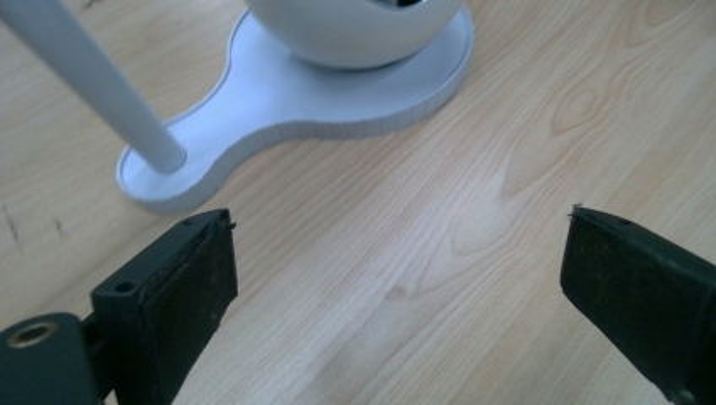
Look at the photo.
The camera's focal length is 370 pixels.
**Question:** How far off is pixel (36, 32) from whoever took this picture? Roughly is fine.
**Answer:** 13 cm

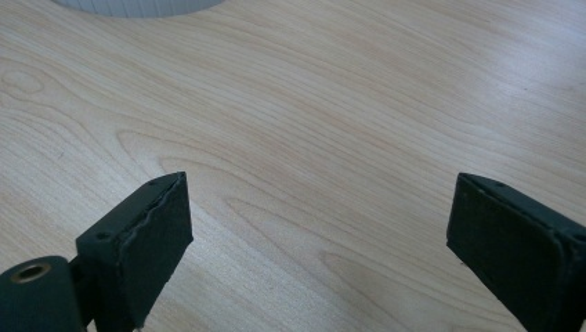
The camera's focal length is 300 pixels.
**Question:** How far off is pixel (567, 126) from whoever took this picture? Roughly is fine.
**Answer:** 20 cm

